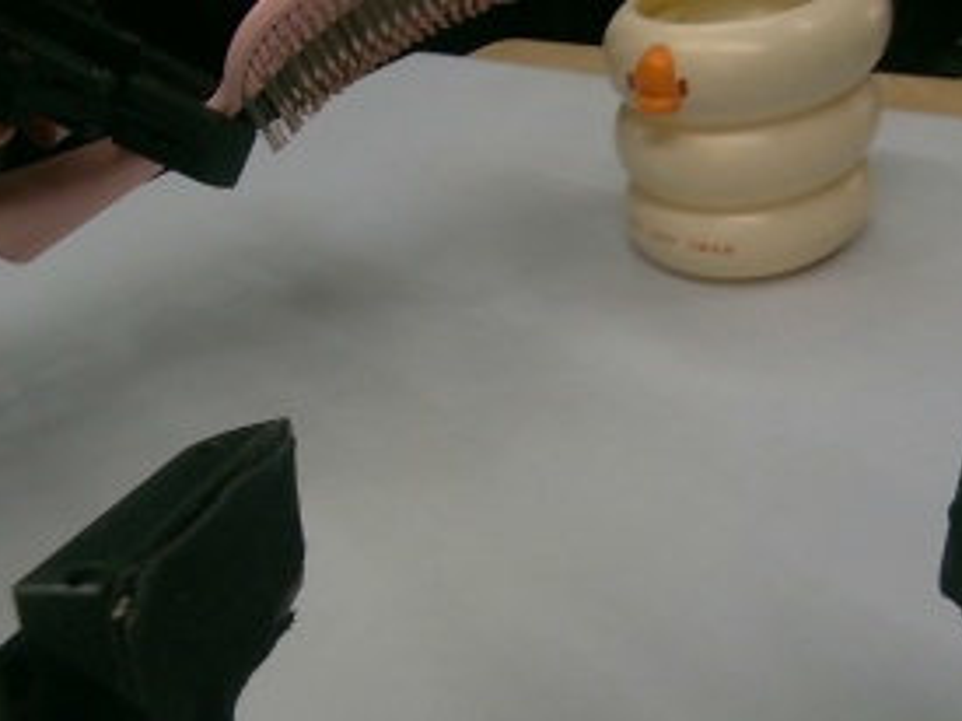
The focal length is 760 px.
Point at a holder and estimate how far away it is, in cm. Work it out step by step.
Position in the image: (750, 159)
Endpoints: (617, 140), (869, 140)
Span in pixels = 869 − 617 = 252 px
Real span ≈ 9.2 cm
Distance from the camera = focal length × real span ÷ span in pixels = 760 × 9.2 ÷ 252 = 27.7 cm
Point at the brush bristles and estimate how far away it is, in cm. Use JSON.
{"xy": [330, 43], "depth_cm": 23.9}
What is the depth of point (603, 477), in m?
0.244
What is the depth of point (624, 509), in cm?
23.2
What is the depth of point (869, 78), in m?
0.271
